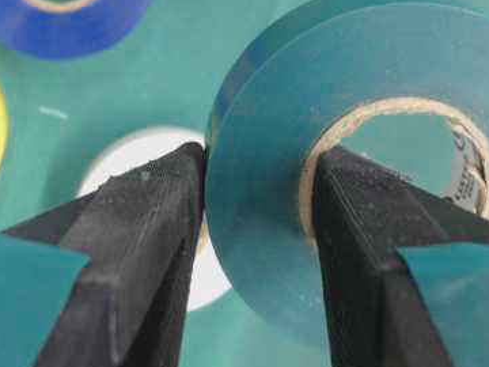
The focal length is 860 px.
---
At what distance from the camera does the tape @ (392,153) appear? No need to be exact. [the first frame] I'd say 40 cm.
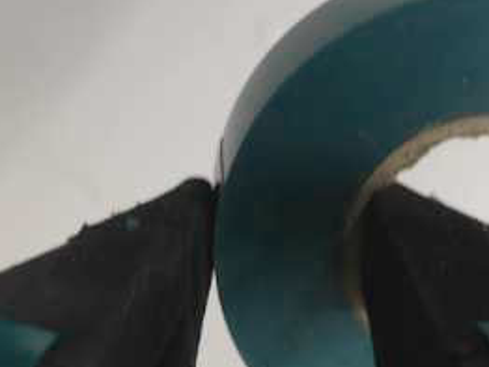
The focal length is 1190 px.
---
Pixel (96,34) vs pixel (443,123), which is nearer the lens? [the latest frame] Pixel (443,123) is nearer.
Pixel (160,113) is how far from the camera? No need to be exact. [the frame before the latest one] Roughly 37 cm from the viewpoint.
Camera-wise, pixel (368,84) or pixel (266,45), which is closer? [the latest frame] pixel (368,84)
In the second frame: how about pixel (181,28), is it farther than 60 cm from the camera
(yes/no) no
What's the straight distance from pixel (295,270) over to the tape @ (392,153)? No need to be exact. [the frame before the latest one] 25 cm or so.
